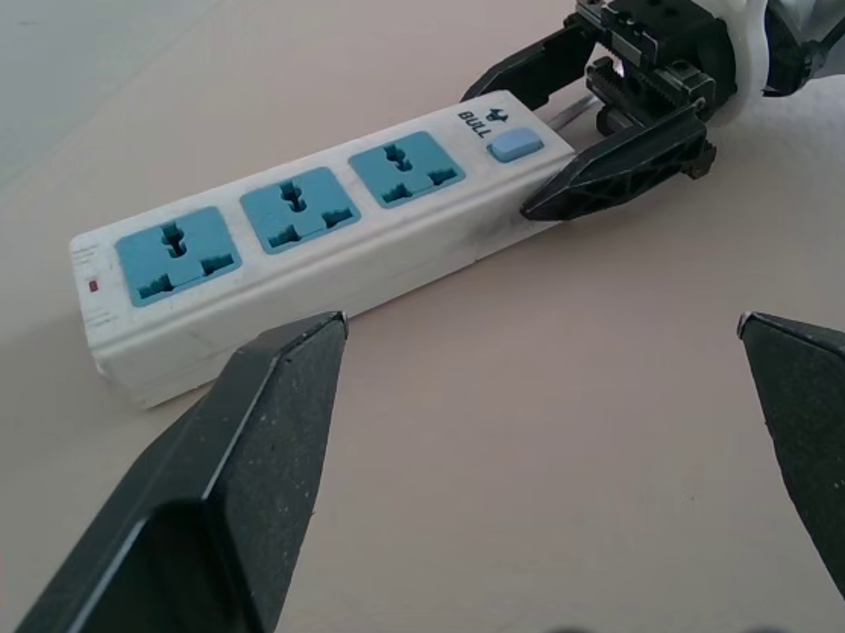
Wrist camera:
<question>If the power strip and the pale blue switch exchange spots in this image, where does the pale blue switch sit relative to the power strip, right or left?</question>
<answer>Left.</answer>
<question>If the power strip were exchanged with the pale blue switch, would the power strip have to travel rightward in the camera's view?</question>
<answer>Yes.</answer>
